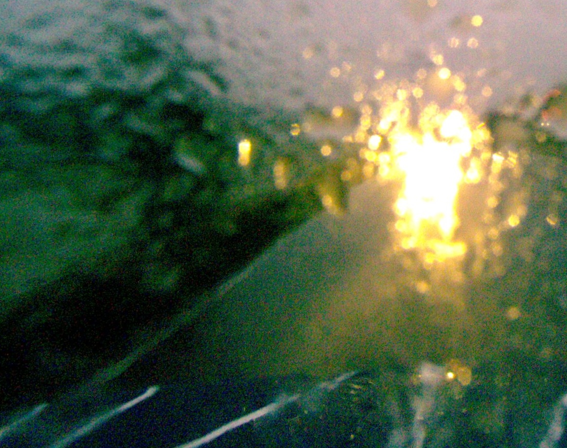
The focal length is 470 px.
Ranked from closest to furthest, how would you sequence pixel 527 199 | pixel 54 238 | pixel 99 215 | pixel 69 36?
pixel 527 199 → pixel 69 36 → pixel 54 238 → pixel 99 215

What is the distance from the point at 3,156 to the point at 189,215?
89131 mm

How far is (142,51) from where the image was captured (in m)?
12.7

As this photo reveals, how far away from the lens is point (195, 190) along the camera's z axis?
1282 cm

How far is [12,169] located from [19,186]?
70.4 ft

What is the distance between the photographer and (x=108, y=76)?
11069 mm

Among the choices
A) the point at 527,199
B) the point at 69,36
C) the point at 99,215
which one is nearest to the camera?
the point at 527,199

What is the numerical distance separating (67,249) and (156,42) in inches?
514

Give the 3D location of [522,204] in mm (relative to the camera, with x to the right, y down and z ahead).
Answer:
(5014, -283, 9146)

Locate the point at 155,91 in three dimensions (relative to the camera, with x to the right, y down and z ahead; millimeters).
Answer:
(-2932, -3301, 12696)

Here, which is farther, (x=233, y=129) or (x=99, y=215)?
(x=99, y=215)

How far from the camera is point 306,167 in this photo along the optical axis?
2356 inches

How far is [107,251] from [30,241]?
5.18 metres

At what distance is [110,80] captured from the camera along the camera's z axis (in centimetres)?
1041

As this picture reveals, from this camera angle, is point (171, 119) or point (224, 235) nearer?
point (224, 235)

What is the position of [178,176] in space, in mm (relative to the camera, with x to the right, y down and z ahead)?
(-2178, -1160, 12084)

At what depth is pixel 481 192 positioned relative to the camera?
17.5 ft

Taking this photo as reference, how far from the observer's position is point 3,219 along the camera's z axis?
33291 mm

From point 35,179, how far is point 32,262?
36.6 meters

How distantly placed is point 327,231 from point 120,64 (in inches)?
232

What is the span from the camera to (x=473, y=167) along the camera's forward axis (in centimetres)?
513

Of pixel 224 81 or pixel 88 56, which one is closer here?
pixel 88 56

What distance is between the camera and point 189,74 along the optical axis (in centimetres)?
1432
